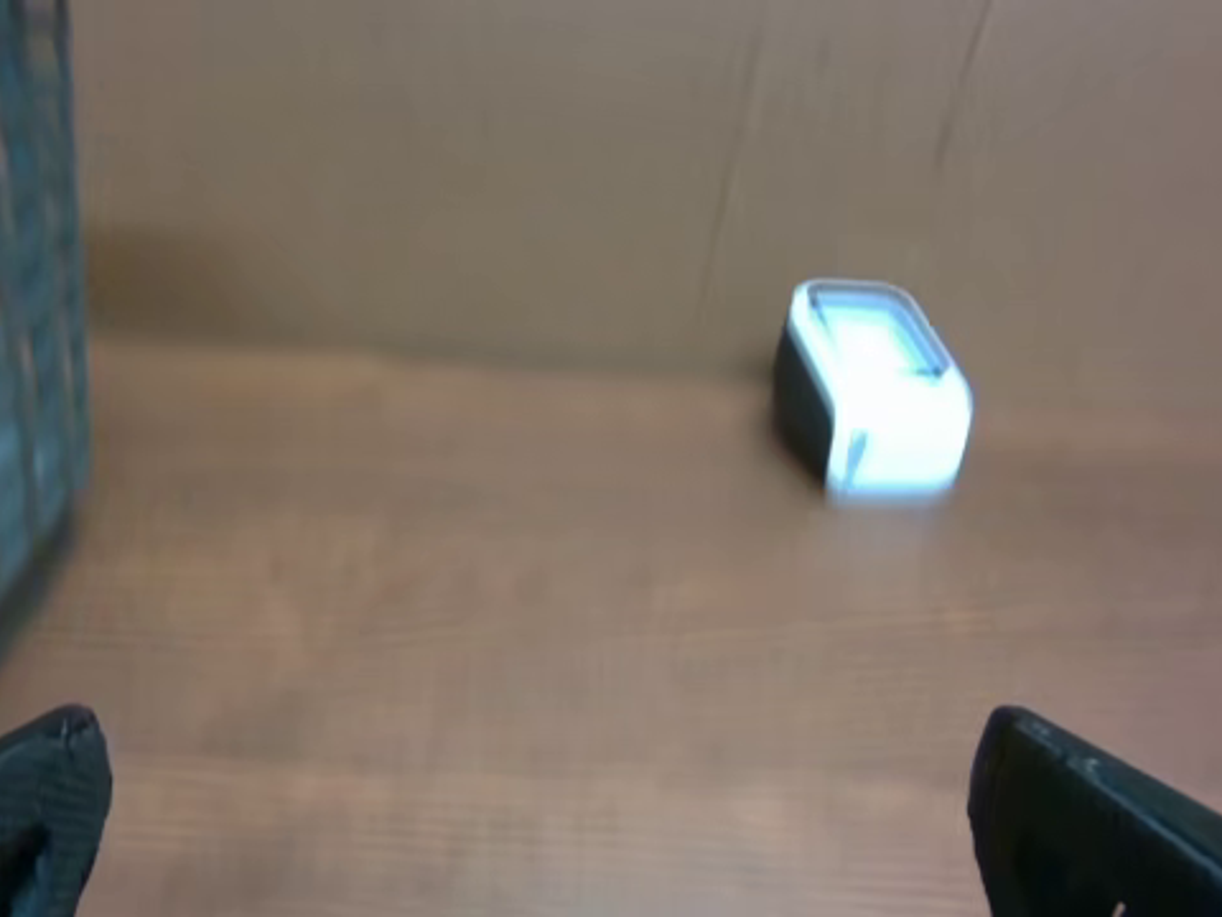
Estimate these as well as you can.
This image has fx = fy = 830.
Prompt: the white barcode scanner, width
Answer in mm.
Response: roughly 114 mm

